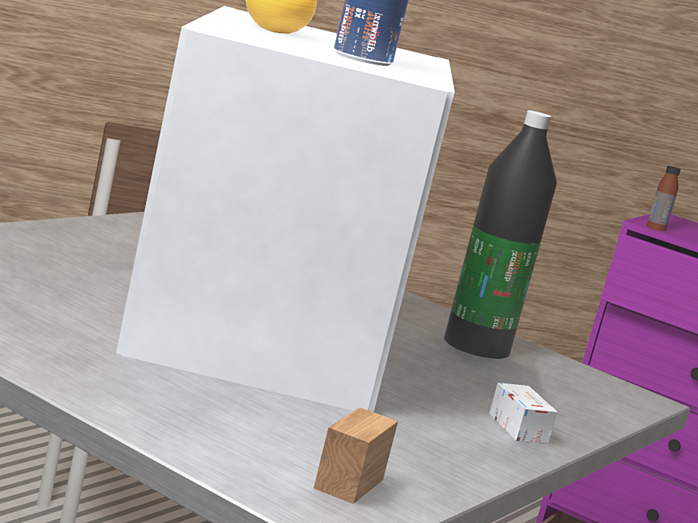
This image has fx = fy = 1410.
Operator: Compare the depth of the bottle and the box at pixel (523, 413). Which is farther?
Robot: the bottle
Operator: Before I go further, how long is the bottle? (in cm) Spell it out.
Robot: thirty-one centimetres
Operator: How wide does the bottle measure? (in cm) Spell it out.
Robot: nine centimetres
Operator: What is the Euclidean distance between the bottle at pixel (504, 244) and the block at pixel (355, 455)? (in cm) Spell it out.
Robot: fifty-six centimetres
